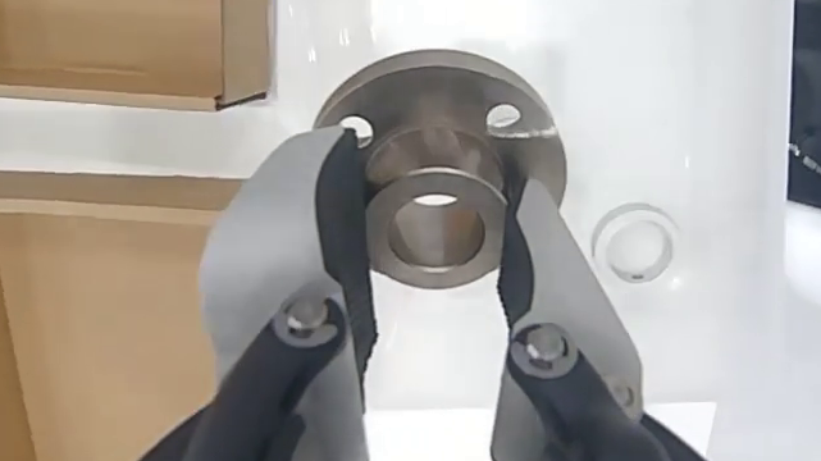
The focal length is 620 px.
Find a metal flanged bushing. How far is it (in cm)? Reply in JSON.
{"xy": [441, 126], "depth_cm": 13.5}
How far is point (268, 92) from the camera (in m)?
0.358
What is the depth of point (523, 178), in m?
0.140
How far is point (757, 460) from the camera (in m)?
1.229
